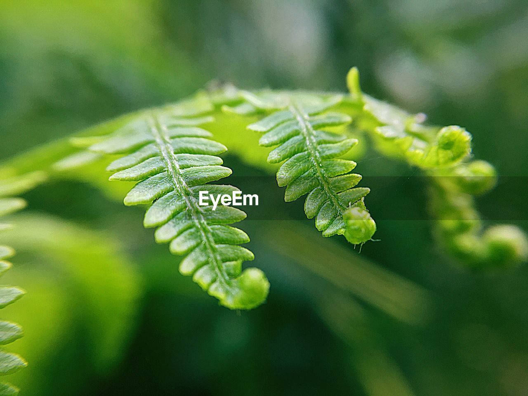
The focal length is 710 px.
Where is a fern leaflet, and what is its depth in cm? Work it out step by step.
Location: (176, 201)
Edges: (137, 119), (251, 307)
Size in the image = √((251 − 137)² + (307 − 119)²) = 220 px
Physical size ≈ 3.2 cm
Depth = focal length × physical size ÷ size in the image = 710 × 3.2 ÷ 220 = 10.3 cm
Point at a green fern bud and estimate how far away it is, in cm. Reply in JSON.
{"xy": [249, 290], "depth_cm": 9.3}
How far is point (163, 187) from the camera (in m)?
0.10
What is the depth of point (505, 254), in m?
0.13
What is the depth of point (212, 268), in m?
0.10
